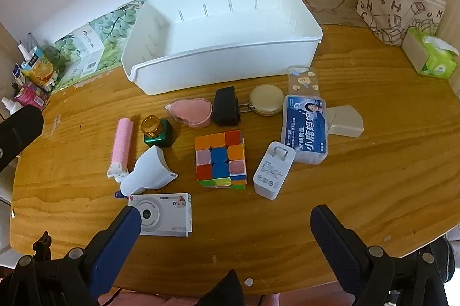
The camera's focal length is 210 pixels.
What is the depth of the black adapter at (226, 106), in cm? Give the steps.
Physical span ≈ 3.7 cm
Edges: (212, 108), (238, 105)
Span in the image = √((238 - 212)² + (108 - 105)²) = 26 px
Depth = focal length · physical span / span in the image = 210 · 3.7 / 26 = 29.9 cm
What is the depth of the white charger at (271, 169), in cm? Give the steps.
Physical span ≈ 3.1 cm
Edges: (259, 164), (286, 176)
Span in the image = √((286 - 259)² + (176 - 164)²) = 30 px
Depth = focal length · physical span / span in the image = 210 · 3.1 / 30 = 21.7 cm
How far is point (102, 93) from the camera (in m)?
0.390
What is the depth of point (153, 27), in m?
0.404
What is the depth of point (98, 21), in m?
0.385
